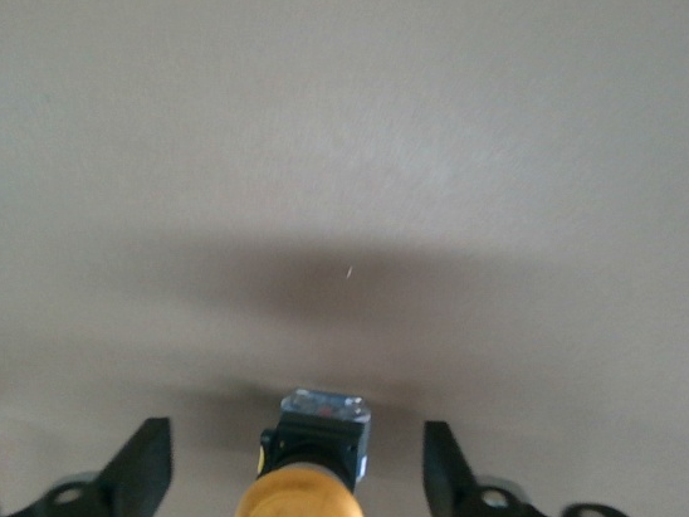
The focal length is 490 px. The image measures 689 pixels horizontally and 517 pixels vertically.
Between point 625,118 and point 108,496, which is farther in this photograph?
point 625,118

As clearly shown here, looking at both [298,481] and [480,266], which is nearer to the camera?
[298,481]

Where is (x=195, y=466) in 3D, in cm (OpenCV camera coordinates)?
(-6.7, 9.3, 21.6)

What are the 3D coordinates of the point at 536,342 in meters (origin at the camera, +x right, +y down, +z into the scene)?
(0.080, 0.035, 0.204)

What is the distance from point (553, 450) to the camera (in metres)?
0.207

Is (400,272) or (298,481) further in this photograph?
(400,272)

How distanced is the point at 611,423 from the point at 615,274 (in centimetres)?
6.3

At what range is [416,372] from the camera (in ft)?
0.681

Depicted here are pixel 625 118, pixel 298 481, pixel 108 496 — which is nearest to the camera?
pixel 108 496

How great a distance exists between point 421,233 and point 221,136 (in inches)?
3.67

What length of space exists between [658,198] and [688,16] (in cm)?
7.0

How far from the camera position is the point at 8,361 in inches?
8.52

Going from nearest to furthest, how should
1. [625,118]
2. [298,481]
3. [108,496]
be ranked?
[108,496]
[298,481]
[625,118]

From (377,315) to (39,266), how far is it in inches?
5.96

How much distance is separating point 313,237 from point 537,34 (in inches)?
4.77

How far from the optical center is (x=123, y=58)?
0.203 m

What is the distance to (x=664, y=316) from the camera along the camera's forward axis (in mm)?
201

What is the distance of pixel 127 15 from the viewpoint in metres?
0.202

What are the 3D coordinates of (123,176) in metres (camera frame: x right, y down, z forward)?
(-0.095, -0.035, 0.207)

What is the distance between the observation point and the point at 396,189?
0.663 ft

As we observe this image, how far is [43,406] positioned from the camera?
0.713 ft

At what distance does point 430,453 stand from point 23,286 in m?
0.189

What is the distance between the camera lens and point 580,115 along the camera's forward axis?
19.6 cm
